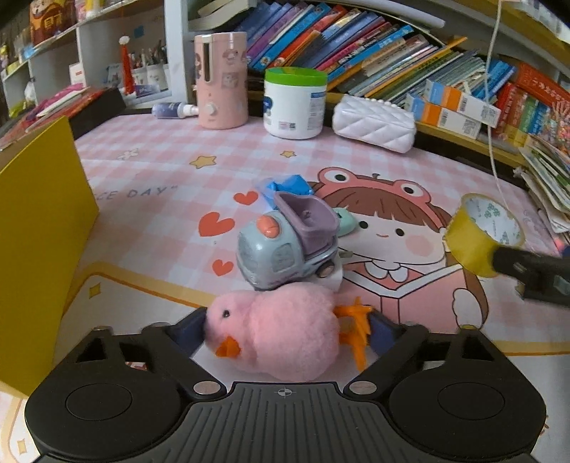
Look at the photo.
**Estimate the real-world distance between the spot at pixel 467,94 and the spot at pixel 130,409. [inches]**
21.3

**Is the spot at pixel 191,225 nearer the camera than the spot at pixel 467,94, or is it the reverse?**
spot at pixel 191,225

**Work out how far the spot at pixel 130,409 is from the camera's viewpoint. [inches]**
1.8

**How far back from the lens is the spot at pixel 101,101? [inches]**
17.5

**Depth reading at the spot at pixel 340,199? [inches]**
10.6

